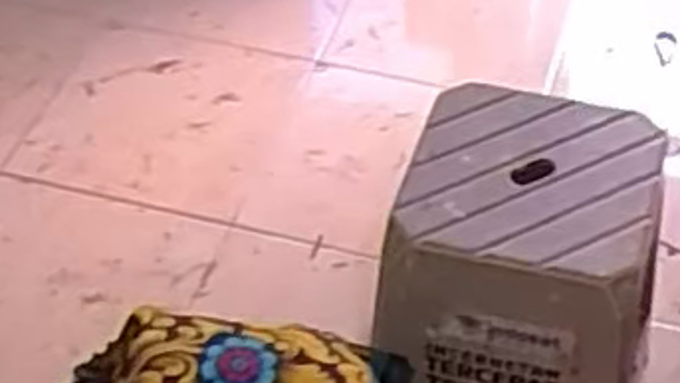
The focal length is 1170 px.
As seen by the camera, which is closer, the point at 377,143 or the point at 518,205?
the point at 518,205

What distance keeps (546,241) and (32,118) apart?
1.116 meters

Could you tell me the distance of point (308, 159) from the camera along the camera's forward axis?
198.0 cm

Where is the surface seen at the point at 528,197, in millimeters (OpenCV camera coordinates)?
(209, 7, 1296)

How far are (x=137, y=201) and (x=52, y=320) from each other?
0.844 ft

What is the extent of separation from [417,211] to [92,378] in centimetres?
42.8

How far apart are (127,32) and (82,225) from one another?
1.648 ft

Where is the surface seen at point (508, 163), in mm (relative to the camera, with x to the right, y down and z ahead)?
(192, -31, 1331)

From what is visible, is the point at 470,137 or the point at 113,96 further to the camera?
the point at 113,96

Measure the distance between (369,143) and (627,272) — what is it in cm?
84.9

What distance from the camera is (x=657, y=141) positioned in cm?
134.6

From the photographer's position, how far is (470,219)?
4.186 feet

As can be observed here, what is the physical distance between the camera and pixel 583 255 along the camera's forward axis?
1.230 m

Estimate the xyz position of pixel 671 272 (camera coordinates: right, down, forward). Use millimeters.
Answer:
(509, 125, 1781)

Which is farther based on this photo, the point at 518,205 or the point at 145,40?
the point at 145,40

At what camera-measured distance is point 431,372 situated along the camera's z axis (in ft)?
4.500

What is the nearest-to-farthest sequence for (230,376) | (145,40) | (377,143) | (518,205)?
(230,376) < (518,205) < (377,143) < (145,40)

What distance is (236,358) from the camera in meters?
1.191

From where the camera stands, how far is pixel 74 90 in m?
2.125

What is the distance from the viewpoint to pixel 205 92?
6.973ft

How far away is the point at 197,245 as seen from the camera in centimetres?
183.5

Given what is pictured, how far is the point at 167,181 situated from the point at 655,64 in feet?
3.033

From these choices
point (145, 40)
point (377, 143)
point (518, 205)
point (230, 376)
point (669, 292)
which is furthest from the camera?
point (145, 40)
